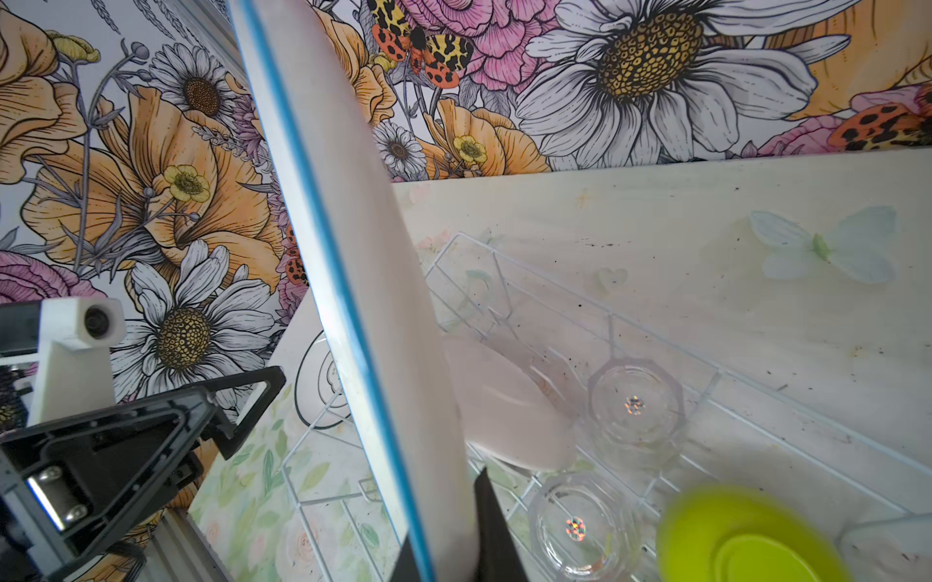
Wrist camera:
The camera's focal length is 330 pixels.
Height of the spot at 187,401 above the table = 296 mm.
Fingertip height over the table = 292 mm.
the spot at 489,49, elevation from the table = 181 mm.
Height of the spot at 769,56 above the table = 103 mm.
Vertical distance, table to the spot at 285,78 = 375 mm.
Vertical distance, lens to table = 387 mm.
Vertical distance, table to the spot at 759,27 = 131 mm.
